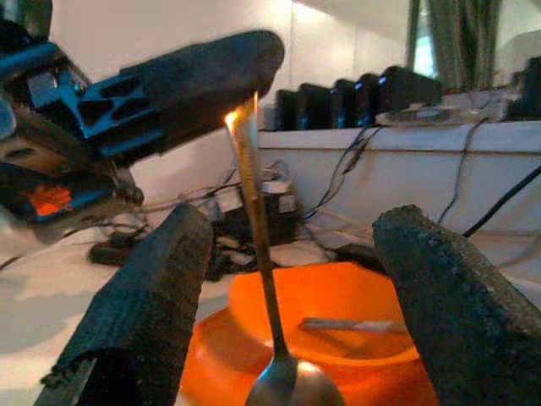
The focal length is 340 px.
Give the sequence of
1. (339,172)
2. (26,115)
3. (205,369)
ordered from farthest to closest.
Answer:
(339,172) > (205,369) > (26,115)

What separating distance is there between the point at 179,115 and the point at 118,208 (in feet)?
0.161

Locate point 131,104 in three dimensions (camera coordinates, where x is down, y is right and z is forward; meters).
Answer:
(-0.035, -0.051, 0.125)

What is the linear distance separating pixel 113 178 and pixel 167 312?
0.271 feet

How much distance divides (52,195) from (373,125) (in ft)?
1.721

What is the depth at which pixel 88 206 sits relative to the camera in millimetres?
128

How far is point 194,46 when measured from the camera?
0.133 meters

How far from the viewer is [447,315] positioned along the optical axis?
66 mm

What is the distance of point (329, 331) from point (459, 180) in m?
0.284

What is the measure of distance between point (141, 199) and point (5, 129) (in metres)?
0.082

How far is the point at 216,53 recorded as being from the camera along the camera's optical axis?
0.131 m

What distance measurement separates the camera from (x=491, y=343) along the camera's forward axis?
5.6 cm

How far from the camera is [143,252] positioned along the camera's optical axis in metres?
0.074

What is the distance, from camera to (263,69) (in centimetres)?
13.5

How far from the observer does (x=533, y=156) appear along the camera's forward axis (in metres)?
0.398

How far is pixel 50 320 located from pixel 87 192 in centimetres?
34.1

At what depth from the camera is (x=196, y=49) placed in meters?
0.132

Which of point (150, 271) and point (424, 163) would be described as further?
point (424, 163)

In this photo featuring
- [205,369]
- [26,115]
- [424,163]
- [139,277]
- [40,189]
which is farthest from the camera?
[424,163]

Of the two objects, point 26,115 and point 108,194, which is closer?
point 26,115

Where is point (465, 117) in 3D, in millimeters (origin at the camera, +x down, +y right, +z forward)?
(-107, 252, 435)

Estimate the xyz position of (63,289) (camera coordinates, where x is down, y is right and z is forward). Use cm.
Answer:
(12.4, -28.6, 46.5)

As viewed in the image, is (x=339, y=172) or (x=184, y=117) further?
(x=339, y=172)
